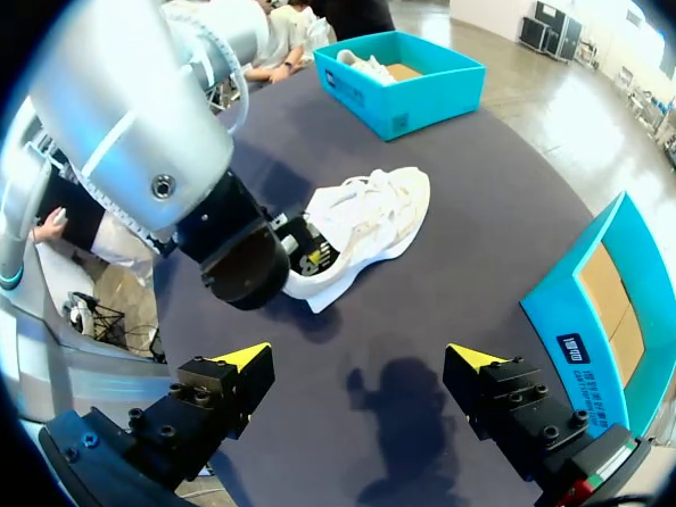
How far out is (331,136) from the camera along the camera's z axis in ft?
1.67

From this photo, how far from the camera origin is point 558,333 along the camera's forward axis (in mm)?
213

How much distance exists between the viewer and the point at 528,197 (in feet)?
1.17

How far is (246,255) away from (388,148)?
1.318ft

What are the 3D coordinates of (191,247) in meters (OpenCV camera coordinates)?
(-0.119, -0.006, 0.168)

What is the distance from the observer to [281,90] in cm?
68.0

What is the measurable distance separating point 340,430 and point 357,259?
0.831ft

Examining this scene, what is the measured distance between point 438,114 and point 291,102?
0.43 metres

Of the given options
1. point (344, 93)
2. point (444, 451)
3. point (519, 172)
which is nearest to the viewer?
point (444, 451)

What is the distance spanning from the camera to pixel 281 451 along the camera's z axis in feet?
0.92

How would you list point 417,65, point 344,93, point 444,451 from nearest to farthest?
1. point 444,451
2. point 344,93
3. point 417,65

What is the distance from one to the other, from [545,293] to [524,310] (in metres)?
0.08

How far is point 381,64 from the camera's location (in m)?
0.61

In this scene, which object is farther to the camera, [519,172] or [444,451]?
[519,172]

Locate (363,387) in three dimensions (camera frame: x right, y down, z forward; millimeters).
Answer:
(33, 191, 303)

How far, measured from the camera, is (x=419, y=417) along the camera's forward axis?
267mm

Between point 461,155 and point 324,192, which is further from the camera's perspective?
point 461,155

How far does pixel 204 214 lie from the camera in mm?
159

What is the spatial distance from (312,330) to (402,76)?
2.421 feet

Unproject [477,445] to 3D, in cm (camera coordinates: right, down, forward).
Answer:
(20.0, 28.7, 22.4)

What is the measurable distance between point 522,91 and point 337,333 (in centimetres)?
308.1

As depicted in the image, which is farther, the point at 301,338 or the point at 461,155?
the point at 461,155

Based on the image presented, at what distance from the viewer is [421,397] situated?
10.98 inches
